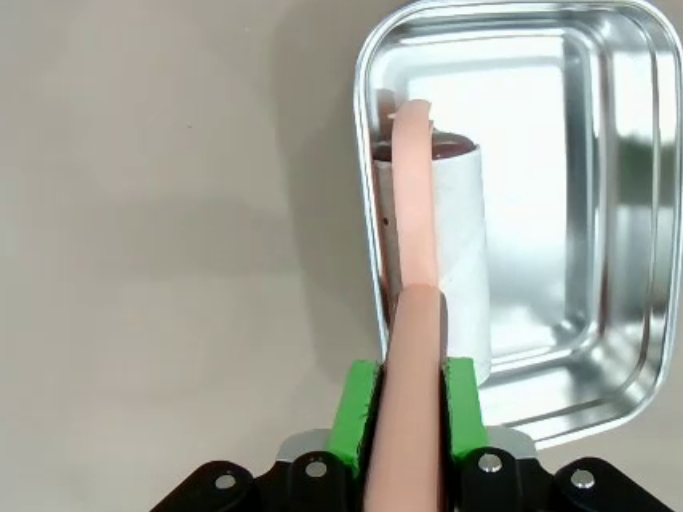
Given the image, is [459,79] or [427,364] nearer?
[427,364]

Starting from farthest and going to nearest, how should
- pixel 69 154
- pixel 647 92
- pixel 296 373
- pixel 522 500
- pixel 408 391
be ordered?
pixel 296 373
pixel 69 154
pixel 647 92
pixel 408 391
pixel 522 500

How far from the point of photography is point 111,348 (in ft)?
0.859

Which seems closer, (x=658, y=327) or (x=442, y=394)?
(x=442, y=394)

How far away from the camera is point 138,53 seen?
8.72 inches

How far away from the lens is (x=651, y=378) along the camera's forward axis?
0.764ft

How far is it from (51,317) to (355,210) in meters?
0.153

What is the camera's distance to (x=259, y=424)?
0.282 m

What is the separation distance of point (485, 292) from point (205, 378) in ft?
0.454

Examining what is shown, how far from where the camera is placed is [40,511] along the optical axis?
29.1 cm

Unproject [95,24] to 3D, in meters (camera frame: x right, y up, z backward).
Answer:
(-0.105, 0.095, -0.216)

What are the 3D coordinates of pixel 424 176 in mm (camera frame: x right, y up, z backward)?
(26, 24, -177)

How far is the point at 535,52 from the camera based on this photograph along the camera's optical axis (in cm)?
23.2

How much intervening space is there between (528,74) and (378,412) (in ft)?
0.565

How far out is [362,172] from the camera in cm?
18.2

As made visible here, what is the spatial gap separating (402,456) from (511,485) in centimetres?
2.6

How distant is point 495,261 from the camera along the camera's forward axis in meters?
0.264

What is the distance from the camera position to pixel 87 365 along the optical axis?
0.264m

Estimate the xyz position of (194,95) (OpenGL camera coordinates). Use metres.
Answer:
(-0.062, 0.065, -0.229)

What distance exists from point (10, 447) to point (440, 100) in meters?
0.286

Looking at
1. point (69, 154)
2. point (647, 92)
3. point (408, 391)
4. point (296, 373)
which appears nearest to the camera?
point (408, 391)

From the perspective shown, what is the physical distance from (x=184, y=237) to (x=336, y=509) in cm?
17.5

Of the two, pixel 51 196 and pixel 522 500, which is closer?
pixel 522 500
